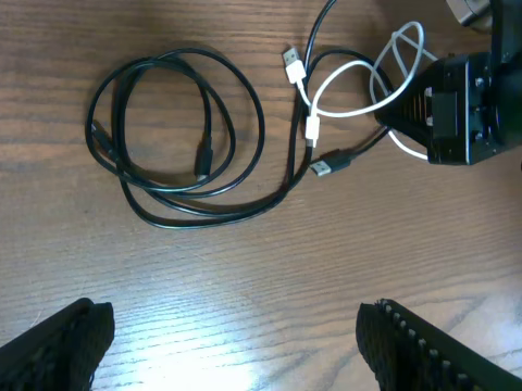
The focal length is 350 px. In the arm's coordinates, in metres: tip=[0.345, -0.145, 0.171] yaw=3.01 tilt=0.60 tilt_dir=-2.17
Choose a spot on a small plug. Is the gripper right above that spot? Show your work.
Small plug: pixel (204, 152)
Spot straight below the gripper: (165, 256)
Offset right in the picture: about 0.026 m
Offset up in the picture: about 0.078 m
Picture right, in the arm's axes = (cos(yaw), sin(yaw)) = (cos(3.01), sin(3.01)) = (-0.991, 0.131)
Picture up, in the arm's axes = (-sin(yaw), cos(yaw)) = (-0.131, -0.991)
Move = offset right * picture right + offset up * picture up = 0.026 * (-0.991, 0.131) + 0.078 * (-0.131, -0.991) = (-0.036, -0.074) m
Goal = tip + move = (0.345, -0.145) + (-0.036, -0.074) = (0.309, -0.219) m
Length of the move = sqrt((-0.036)^2 + (-0.074)^2) = 0.082 m
Lined up (within 0.02 m)? 0.082 >= 0.02, so no
